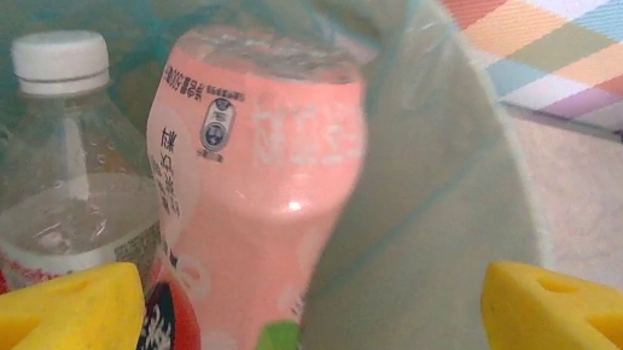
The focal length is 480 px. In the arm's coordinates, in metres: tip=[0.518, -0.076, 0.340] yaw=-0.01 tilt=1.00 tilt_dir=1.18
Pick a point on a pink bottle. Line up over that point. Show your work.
Pink bottle: at (257, 133)
Spot straight below the gripper: (213, 302)
Gap right in the picture ~ -0.005 m, after correcting for the viewing angle (in raw pixels, the point is right of the landing spot)
Gap up in the picture ~ 0.038 m
Picture right, in the arm's axes = (cos(yaw), sin(yaw)) = (cos(-0.01), sin(-0.01)) = (1.000, -0.010)
Picture up, in the arm's axes = (-sin(yaw), cos(yaw)) = (0.010, 1.000)
Move = gap right * picture right + gap up * picture up = -0.005 * (1.000, -0.010) + 0.038 * (0.010, 1.000) = (-0.005, 0.038) m
Target = tip + move = (0.518, -0.076) + (-0.005, 0.038) = (0.513, -0.038) m
Distance to move = sqrt((-0.005)**2 + 0.038**2) = 0.038 m
Lined up before the move (within 0.02 m)? 0.038 >= 0.02, so no
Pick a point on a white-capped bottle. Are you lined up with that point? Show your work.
White-capped bottle: at (71, 196)
Spot straight below the gripper: (213, 302)
Gap right in the picture ~ -0.040 m
Gap up in the picture ~ 0.037 m
Picture right, in the arm's axes = (cos(yaw), sin(yaw)) = (cos(-0.01), sin(-0.01)) = (1.000, -0.010)
Picture up, in the arm's axes = (-sin(yaw), cos(yaw)) = (0.010, 1.000)
Move = gap right * picture right + gap up * picture up = -0.040 * (1.000, -0.010) + 0.037 * (0.010, 1.000) = (-0.040, 0.037) m
Target = tip + move = (0.518, -0.076) + (-0.040, 0.037) = (0.478, -0.039) m
Distance to move = sqrt((-0.040)**2 + 0.037**2) = 0.054 m
Lined up (within 0.02 m)? 0.054 >= 0.02, so no
